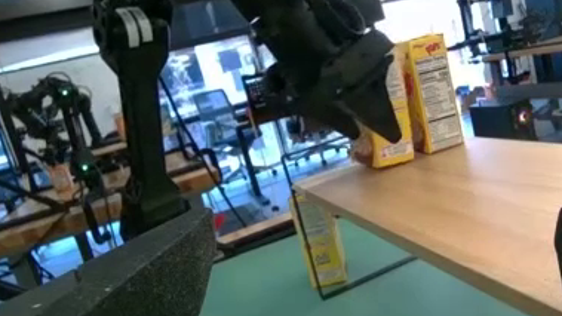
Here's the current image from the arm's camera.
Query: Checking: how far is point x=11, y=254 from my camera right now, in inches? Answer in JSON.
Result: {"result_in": 63.7}
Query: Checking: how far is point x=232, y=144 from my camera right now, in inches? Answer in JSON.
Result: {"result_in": 197.1}
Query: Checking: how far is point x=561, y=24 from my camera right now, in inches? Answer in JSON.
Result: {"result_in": 138.2}
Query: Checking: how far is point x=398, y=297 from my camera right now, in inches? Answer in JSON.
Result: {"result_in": 21.1}
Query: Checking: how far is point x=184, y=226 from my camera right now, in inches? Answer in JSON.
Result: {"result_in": 3.9}
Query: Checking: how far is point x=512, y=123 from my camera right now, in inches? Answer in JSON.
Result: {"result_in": 133.0}
